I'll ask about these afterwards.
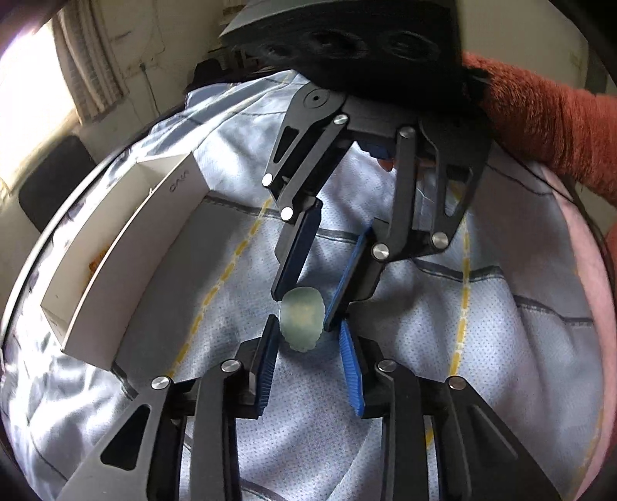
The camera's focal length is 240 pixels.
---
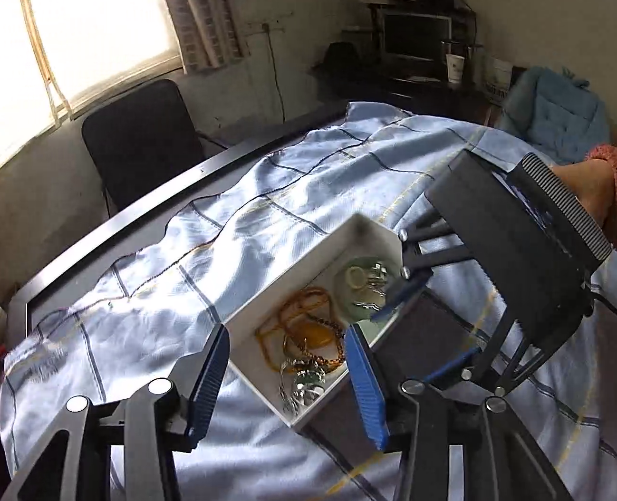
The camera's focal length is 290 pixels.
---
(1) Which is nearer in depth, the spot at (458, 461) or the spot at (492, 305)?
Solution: The spot at (458, 461)
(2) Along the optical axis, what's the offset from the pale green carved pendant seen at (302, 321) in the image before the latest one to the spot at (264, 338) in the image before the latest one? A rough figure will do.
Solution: -3 centimeters
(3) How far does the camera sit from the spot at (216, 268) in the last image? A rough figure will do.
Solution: 33 centimeters
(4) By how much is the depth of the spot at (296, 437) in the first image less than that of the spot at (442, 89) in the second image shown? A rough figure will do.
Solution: 88 centimeters
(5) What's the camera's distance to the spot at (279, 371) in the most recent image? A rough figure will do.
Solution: 23 centimeters
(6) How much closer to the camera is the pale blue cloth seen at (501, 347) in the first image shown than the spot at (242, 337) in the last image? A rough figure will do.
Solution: 15 centimeters
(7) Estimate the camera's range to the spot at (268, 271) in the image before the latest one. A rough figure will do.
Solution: 15 centimeters
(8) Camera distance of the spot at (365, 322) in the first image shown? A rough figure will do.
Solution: 12 centimeters
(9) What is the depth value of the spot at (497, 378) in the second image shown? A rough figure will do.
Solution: 15 centimeters
